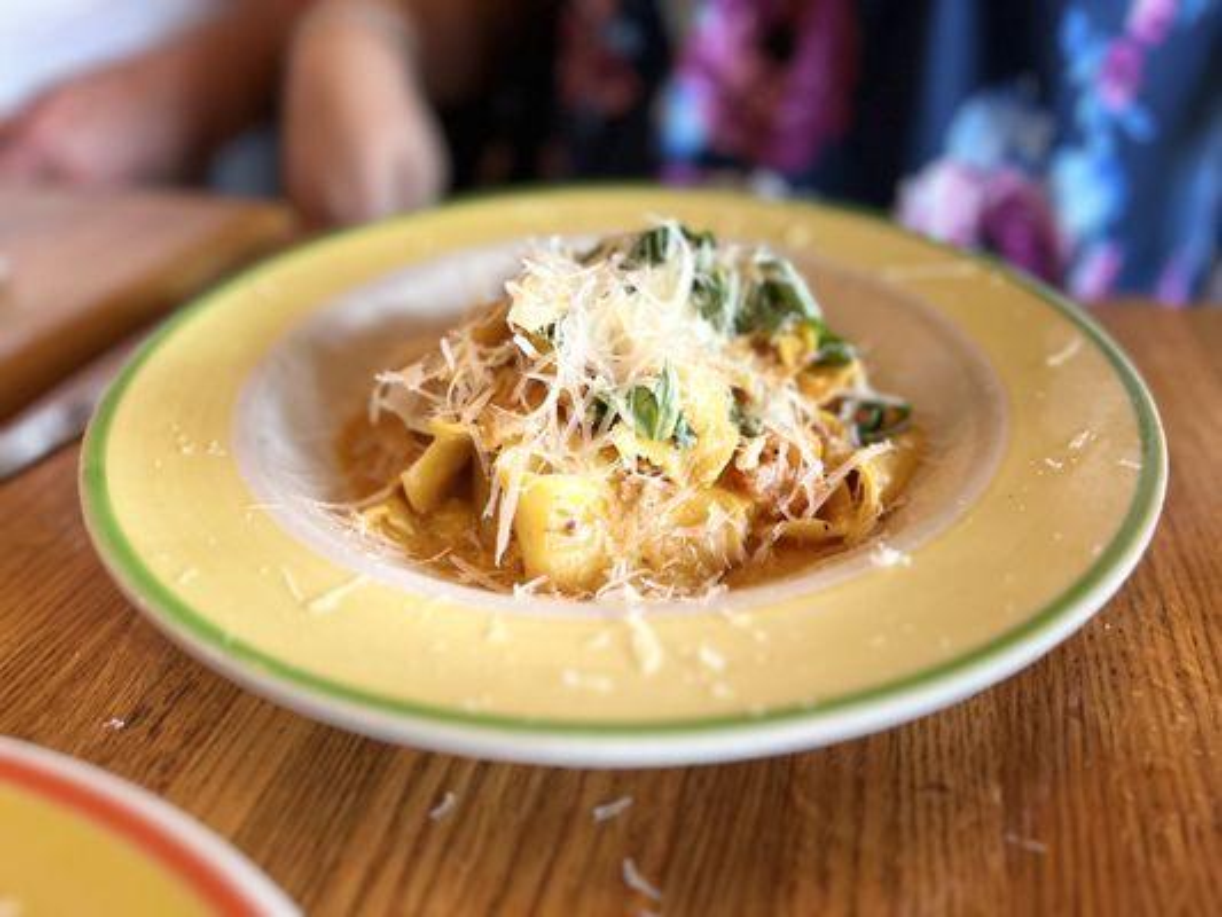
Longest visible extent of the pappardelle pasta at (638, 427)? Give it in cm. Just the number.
12.8
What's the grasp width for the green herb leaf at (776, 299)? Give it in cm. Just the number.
1.9
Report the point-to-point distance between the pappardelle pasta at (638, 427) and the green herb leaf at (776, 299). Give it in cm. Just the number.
7.6
